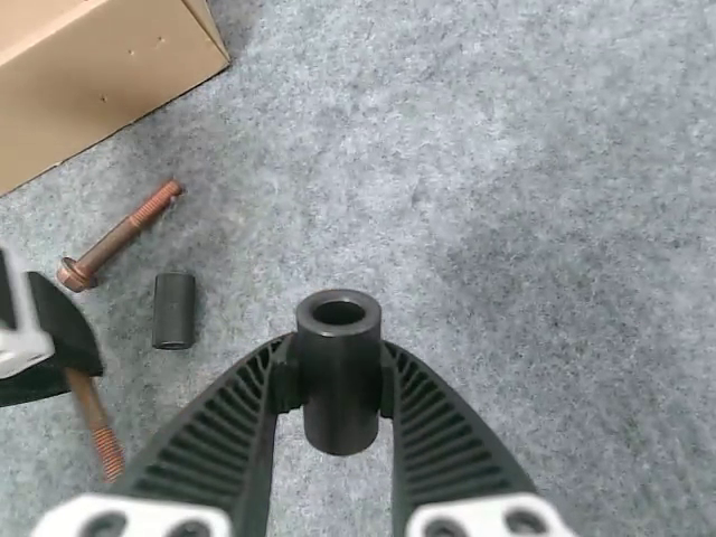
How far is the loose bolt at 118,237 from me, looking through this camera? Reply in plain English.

Depth: 0.259 m.

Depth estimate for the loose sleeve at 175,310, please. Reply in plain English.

The camera is 0.234 m from the loose sleeve at 175,310.

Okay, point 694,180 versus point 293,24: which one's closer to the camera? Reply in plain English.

Point 694,180, I think.

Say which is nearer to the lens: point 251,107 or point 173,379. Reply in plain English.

It's point 173,379.

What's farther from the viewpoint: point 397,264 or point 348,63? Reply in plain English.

Point 348,63 lies farther out.

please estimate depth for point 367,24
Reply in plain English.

0.275 m from the camera.

